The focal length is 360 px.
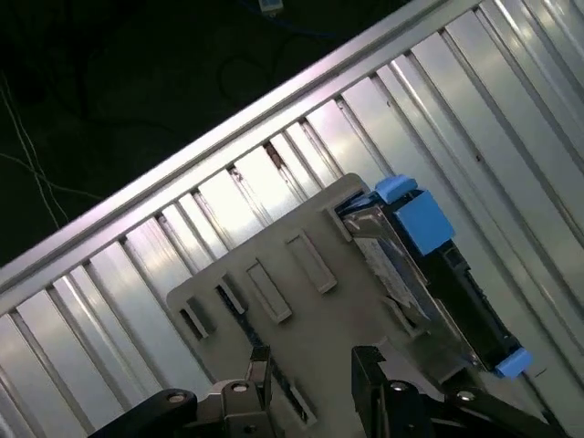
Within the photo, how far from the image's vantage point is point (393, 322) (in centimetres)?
32.4

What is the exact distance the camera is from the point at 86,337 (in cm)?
32.8

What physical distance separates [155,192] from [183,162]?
0.128 ft

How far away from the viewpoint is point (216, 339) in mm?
322

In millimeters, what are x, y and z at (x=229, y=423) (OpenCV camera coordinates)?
(-16, 52, 93)

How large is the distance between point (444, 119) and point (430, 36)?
0.079 meters

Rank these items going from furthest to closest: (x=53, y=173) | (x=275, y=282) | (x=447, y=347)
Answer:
(x=53, y=173) > (x=275, y=282) > (x=447, y=347)

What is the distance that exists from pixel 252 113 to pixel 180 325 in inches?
7.77

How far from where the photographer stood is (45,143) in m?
1.143

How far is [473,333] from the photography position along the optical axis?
0.178 meters

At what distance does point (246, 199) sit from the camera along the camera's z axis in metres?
0.337

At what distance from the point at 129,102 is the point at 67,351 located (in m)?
1.004

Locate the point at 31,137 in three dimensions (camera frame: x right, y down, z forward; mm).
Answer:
(-824, -274, 1143)

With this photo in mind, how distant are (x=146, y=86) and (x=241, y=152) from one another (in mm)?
977

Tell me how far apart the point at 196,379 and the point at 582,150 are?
418 millimetres

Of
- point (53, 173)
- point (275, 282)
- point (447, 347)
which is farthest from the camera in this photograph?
point (53, 173)

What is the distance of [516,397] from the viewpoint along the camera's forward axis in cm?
33.1

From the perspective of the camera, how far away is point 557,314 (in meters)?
0.335

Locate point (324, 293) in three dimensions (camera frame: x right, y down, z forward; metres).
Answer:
(0.031, 0.063, 0.323)

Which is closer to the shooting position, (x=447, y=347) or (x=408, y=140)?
(x=447, y=347)

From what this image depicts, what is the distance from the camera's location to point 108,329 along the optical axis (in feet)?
1.078

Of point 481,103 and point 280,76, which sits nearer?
point 481,103

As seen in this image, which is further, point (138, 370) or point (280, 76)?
point (280, 76)
